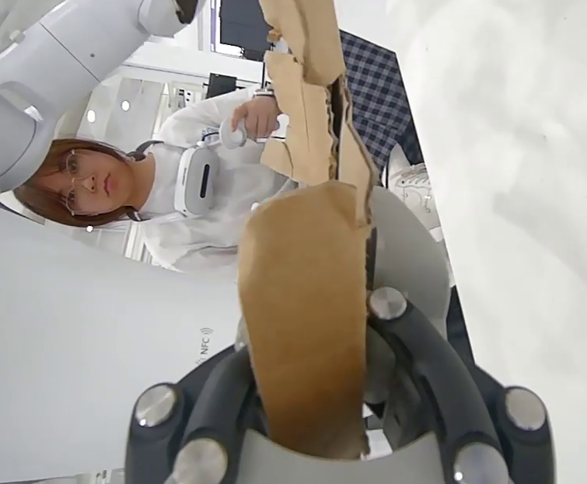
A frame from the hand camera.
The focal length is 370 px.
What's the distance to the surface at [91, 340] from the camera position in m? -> 0.374m
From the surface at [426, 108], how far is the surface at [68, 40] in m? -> 0.402m
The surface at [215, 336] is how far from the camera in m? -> 0.416m
